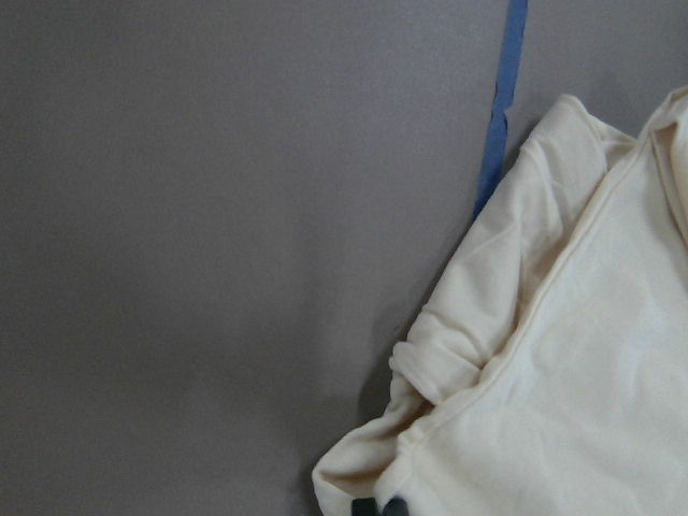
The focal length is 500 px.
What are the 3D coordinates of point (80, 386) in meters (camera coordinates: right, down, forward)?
(-0.084, 0.040, 0.159)

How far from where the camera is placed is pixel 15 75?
0.161 metres

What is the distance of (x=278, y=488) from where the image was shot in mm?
174

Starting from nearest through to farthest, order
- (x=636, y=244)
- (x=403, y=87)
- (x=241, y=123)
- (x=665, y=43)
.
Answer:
(x=241, y=123) < (x=403, y=87) < (x=636, y=244) < (x=665, y=43)

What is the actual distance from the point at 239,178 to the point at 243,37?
53mm

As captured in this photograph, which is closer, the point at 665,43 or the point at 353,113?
the point at 353,113

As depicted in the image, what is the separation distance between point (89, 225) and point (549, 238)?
172 mm

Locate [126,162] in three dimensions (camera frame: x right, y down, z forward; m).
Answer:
(-0.073, -0.033, 0.168)

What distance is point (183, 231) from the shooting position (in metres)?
0.172

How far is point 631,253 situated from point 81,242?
0.737 ft

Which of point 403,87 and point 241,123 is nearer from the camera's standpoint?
point 241,123

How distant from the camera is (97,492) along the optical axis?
0.158 meters

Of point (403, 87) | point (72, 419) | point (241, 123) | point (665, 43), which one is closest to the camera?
point (72, 419)

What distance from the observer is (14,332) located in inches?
6.09

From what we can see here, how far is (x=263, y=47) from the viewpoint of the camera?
0.185 metres

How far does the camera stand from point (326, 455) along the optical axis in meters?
0.177

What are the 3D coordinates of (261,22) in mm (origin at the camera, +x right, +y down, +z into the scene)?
(-31, -89, 186)

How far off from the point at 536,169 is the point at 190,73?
0.137 meters

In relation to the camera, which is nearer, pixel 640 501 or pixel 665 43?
pixel 640 501

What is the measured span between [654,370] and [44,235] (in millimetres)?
243

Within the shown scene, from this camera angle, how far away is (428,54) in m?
0.207

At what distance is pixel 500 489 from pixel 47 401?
0.153m

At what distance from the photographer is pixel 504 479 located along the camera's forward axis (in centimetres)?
17.5
